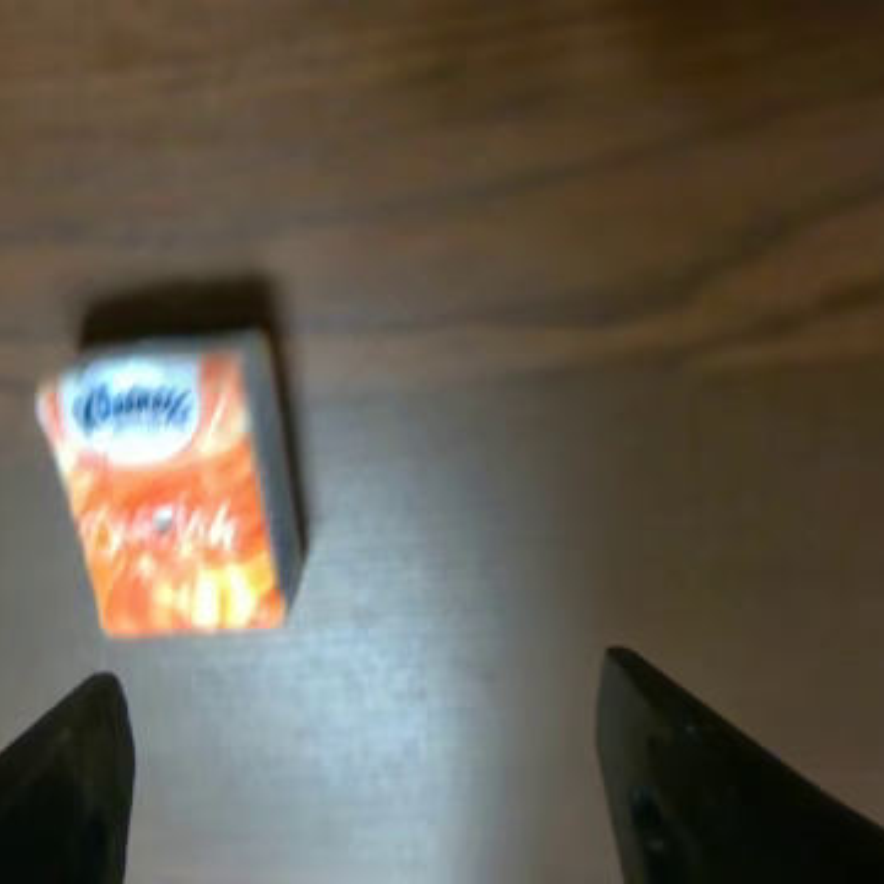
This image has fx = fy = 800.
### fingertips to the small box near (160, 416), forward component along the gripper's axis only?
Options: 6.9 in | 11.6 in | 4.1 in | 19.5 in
4.1 in

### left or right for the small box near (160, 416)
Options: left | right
left

